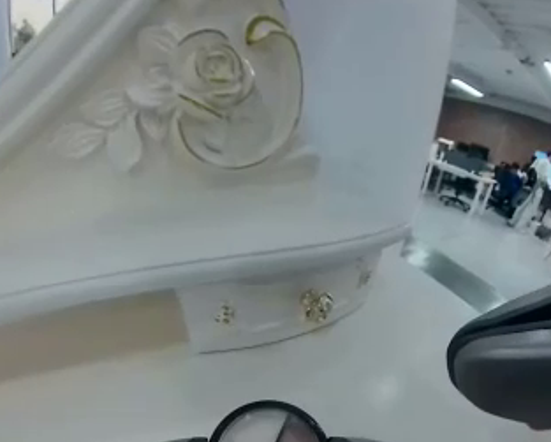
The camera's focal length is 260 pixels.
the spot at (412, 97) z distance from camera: 39 cm
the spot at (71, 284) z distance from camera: 11 cm
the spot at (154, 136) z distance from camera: 21 cm
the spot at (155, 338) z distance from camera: 19 cm
